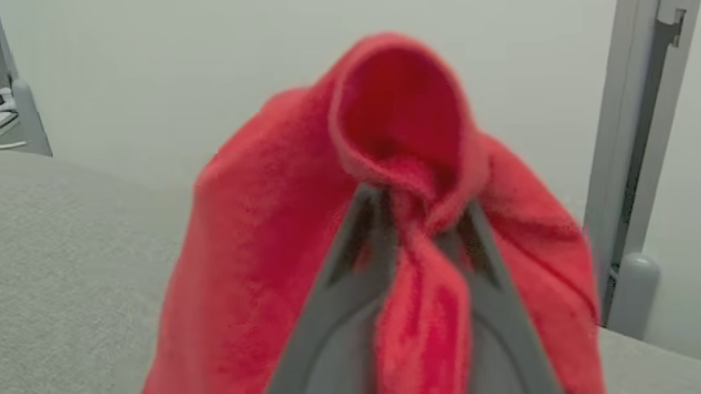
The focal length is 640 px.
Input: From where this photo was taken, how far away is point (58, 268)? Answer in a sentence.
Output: As far as I can tell, point (58, 268) is 48.9 centimeters from the camera.
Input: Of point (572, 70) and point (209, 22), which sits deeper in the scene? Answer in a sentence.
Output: Of point (572, 70) and point (209, 22), the camera is farther from point (209, 22).
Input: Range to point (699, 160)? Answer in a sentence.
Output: Seen from the camera, point (699, 160) lies at a depth of 55.9 centimeters.
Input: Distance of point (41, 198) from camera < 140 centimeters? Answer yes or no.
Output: Yes.
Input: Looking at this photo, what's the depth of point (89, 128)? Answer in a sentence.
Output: Relative to the camera, point (89, 128) sits at a depth of 102.0 centimeters.
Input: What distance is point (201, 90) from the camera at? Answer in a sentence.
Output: From the lens, point (201, 90) is about 86.3 centimeters away.
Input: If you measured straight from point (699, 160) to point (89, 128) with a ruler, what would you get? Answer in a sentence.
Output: The 3D distance between point (699, 160) and point (89, 128) comes to 86.4 centimeters.
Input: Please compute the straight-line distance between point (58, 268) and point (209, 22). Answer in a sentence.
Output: A string stretched from point (58, 268) to point (209, 22) would measure 41.4 centimeters.
